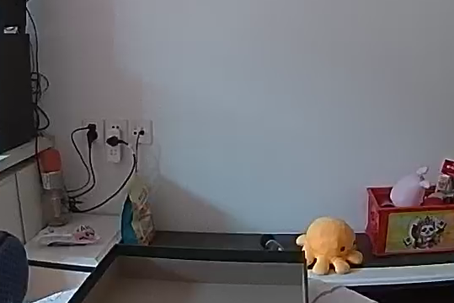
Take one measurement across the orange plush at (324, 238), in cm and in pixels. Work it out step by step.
Actual size ~ 18.3 cm
Edge pixels: (316, 218), (341, 275)
Size in the image = sqrt((341 - 316)**2 + (275 - 218)**2) = 62 px
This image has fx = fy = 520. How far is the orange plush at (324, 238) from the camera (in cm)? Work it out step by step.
Distance = focal length * actual size / size in the image = 520 * 18.3 / 62 = 153.5 cm
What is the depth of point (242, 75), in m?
1.730
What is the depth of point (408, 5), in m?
1.679
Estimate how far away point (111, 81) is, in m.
1.759
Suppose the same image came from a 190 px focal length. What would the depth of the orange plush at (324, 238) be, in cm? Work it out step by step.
Distance = focal length * actual size / size in the image = 190 * 18.3 / 62 = 56.1 cm
